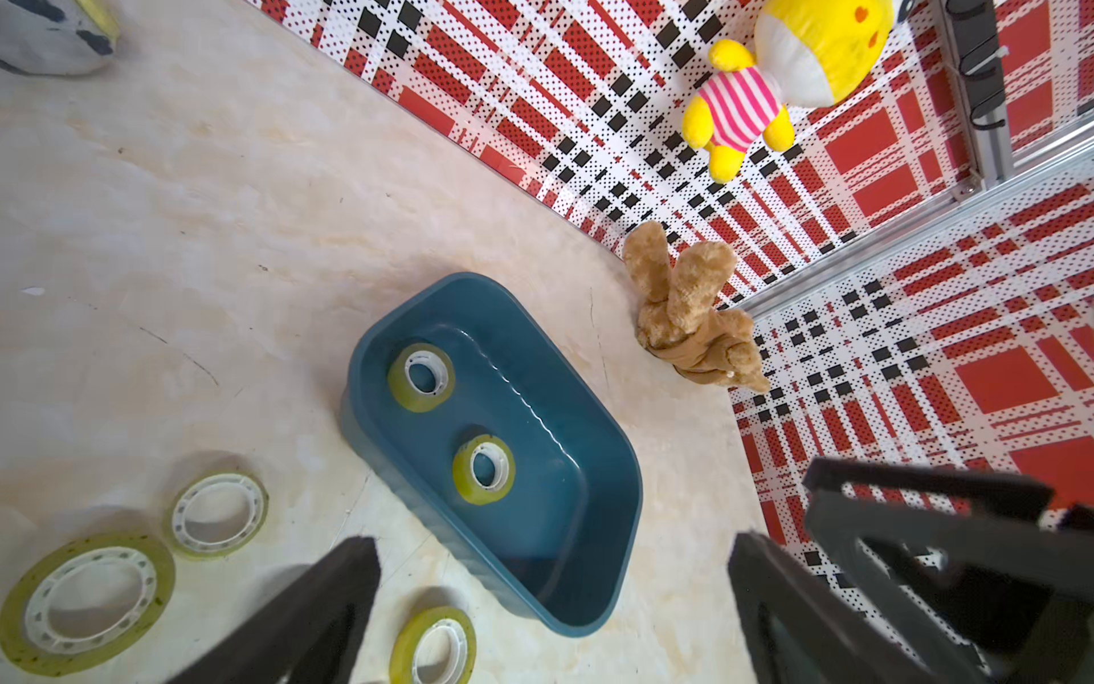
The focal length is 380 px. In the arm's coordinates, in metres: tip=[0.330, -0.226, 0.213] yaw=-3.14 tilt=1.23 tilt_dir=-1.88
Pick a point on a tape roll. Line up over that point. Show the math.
Tape roll: at (100, 630)
Spot straight below the gripper: (317, 605)
Error right in the picture ≈ -0.084 m
Error up in the picture ≈ -0.012 m
Picture right, in the arm's axes = (cos(yaw), sin(yaw)) = (cos(-3.14), sin(-3.14)) = (-1.000, -0.002)
Picture up, in the arm's axes = (-sin(yaw), cos(yaw)) = (0.002, -1.000)
Move = error right · picture right + error up · picture up = -0.084 · (-1.000, -0.002) + (-0.012) · (0.002, -1.000) = (0.084, 0.012) m
Target = tip + move = (0.330, -0.226) + (0.084, 0.012) = (0.414, -0.214) m
Length of the move = √(0.084² + 0.012²) = 0.085 m
Lined up already (within 0.02 m)? 0.085 ≥ 0.02, so no
